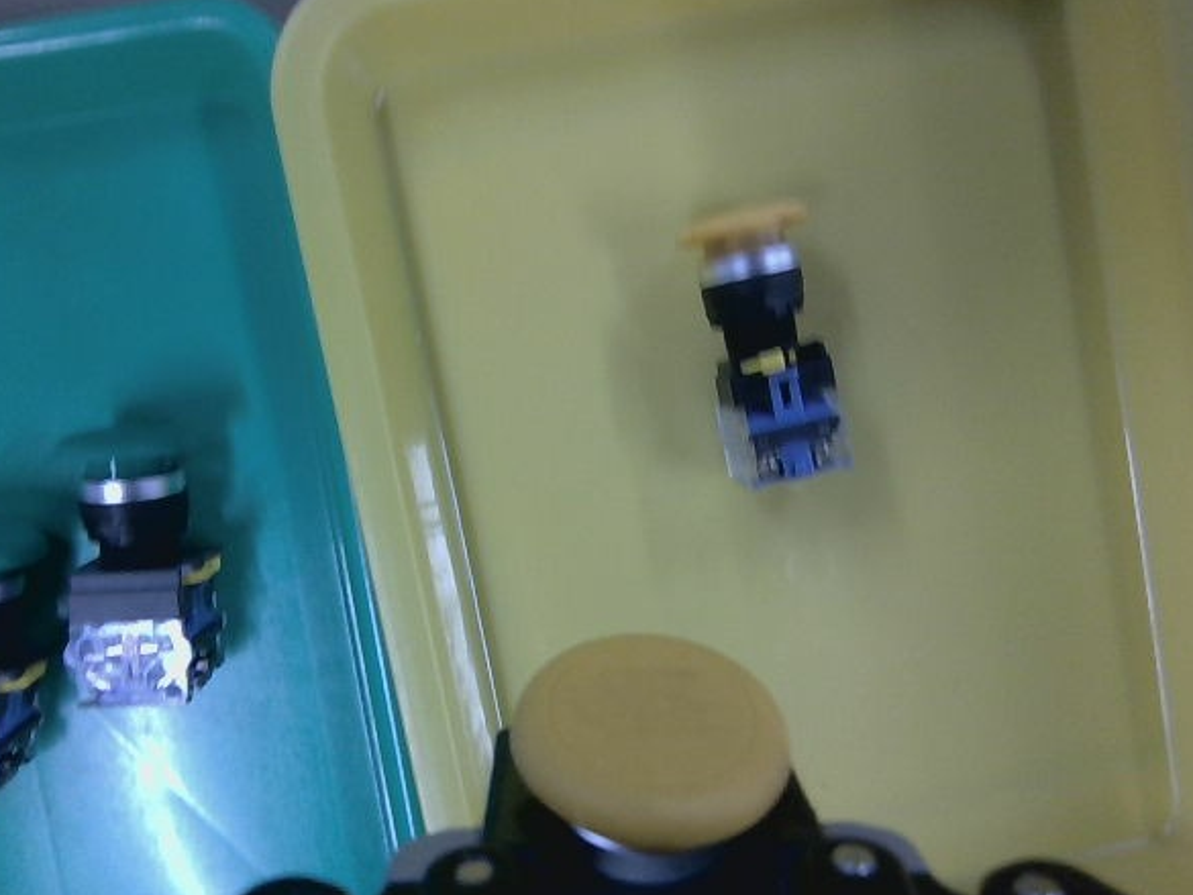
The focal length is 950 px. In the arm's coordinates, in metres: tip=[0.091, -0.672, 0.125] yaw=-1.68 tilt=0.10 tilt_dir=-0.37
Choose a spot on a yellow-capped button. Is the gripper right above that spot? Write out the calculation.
Yellow-capped button: pixel (653, 743)
Spot straight below the gripper: (634, 785)
Offset right in the picture: about 0.000 m
Offset up in the picture: about 0.017 m
Picture right, in the arm's axes = (cos(yaw), sin(yaw)) = (cos(-1.68), sin(-1.68)) = (-0.109, -0.994)
Picture up, in the arm's axes = (-sin(yaw), cos(yaw)) = (0.994, -0.109)
Move = offset right * picture right + offset up * picture up = 0.000 * (-0.109, -0.994) + 0.017 * (0.994, -0.109) = (0.017, -0.002) m
New position = tip + move = (0.091, -0.672) + (0.017, -0.002) = (0.108, -0.674) m
Length of the move = sqrt(0.017^2 + (-0.002)^2) = 0.017 m
Lined up (within 0.02 m)? 0.017 < 0.02, so yes
